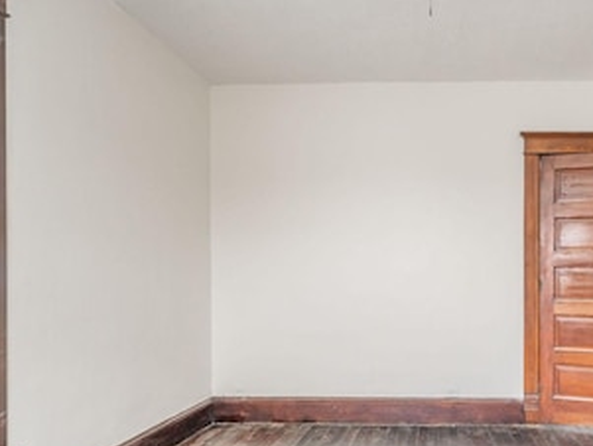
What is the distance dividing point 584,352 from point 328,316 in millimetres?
2253

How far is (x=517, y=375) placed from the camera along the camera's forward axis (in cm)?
423

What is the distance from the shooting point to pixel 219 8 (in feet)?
12.5

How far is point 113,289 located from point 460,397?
2.85 meters

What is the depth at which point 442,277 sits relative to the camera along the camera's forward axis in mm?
4536

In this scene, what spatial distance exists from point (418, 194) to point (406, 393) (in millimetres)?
1784

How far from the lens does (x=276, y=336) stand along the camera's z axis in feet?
15.9

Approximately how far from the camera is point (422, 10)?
139 inches

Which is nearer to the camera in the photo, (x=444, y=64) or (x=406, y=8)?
(x=406, y=8)

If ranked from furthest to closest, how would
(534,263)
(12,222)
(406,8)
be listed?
(534,263)
(406,8)
(12,222)

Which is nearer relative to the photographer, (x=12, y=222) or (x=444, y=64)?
(x=12, y=222)

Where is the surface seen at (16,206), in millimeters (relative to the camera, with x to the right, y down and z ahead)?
(-1292, -49, 2923)

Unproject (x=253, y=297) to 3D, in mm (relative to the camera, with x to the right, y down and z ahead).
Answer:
(-355, 694, 4954)

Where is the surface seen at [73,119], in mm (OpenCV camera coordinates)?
(-1173, -537, 3365)

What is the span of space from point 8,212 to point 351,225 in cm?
265

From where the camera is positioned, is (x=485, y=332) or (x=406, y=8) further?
(x=485, y=332)

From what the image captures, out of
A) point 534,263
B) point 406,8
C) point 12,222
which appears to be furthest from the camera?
point 534,263

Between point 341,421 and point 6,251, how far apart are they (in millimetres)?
2885

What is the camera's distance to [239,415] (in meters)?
4.74

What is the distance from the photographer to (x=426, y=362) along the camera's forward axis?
176 inches

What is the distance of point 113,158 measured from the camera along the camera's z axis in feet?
12.2

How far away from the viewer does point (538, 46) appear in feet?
12.6

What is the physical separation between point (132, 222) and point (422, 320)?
7.94ft
